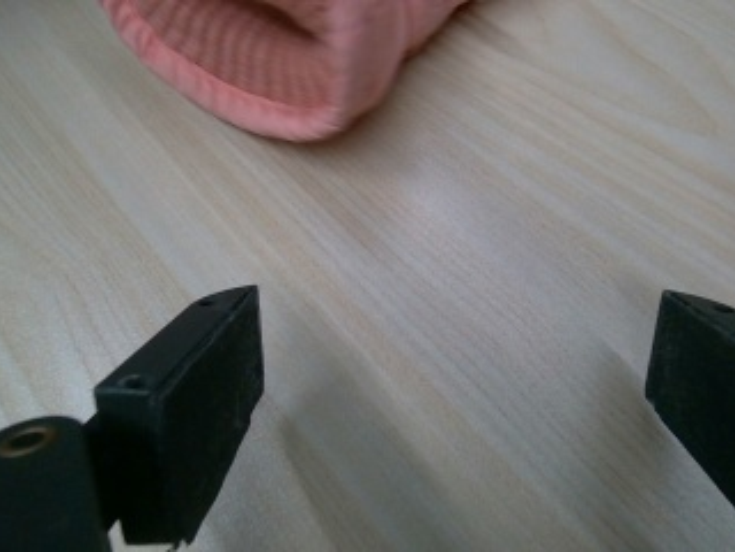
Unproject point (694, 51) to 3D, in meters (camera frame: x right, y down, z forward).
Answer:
(0.099, -0.067, 0.142)

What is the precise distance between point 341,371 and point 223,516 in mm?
38

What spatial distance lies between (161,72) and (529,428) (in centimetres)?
13.3

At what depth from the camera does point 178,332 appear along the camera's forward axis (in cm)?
7.5

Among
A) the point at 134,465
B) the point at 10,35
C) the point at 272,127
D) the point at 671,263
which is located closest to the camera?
the point at 134,465

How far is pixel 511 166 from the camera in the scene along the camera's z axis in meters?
0.133

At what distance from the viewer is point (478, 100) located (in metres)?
0.144

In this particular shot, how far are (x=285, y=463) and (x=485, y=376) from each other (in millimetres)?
47

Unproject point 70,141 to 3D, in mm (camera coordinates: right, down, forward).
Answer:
(-88, -40, 155)

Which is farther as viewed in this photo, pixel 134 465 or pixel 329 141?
pixel 329 141

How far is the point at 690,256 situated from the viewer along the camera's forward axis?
115mm

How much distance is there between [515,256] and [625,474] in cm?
5.4

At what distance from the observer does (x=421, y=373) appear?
112mm

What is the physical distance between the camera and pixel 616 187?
12.6 centimetres

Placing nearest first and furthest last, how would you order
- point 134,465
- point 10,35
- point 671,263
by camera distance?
point 134,465, point 671,263, point 10,35

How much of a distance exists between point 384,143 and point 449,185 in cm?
2.3

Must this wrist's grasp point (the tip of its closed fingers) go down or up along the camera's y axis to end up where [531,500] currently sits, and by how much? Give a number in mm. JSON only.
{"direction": "down", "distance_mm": 39}

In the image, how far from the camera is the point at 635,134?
0.132 metres

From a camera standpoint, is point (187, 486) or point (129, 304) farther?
point (129, 304)

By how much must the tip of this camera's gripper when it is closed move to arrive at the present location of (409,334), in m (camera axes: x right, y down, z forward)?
(-0.007, 0.007, 0.005)

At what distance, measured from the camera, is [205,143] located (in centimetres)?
14.8

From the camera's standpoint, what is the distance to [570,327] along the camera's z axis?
0.112 m

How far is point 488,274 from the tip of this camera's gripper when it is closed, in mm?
16

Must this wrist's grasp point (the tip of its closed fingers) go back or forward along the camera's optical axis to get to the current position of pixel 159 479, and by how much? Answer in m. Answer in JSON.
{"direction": "back", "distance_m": 0.049}

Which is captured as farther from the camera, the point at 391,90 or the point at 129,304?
the point at 391,90

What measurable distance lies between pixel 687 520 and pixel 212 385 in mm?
93

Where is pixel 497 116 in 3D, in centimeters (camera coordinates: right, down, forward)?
(3.7, -4.6, 14.0)
